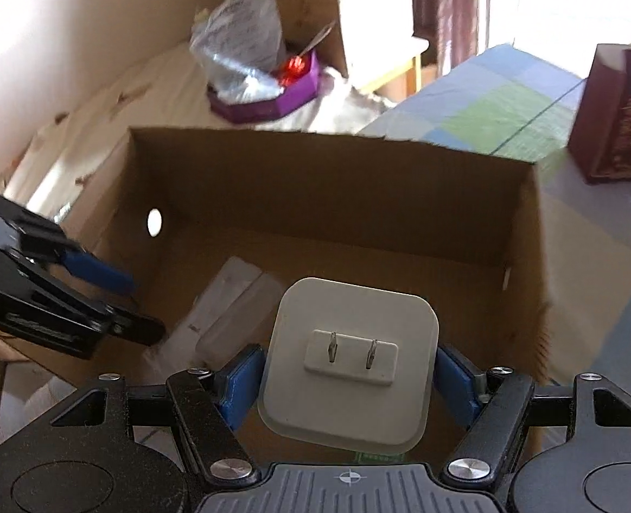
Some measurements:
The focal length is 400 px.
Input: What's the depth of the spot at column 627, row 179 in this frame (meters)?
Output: 0.363 meters
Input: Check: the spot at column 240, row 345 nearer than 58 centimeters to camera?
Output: Yes
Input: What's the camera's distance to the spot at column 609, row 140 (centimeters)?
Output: 31.7 centimeters
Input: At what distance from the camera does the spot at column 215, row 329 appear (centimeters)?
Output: 28.4 centimeters
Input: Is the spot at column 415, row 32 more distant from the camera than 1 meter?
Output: Yes
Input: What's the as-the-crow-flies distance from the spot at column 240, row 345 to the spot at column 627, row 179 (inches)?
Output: 17.7 inches
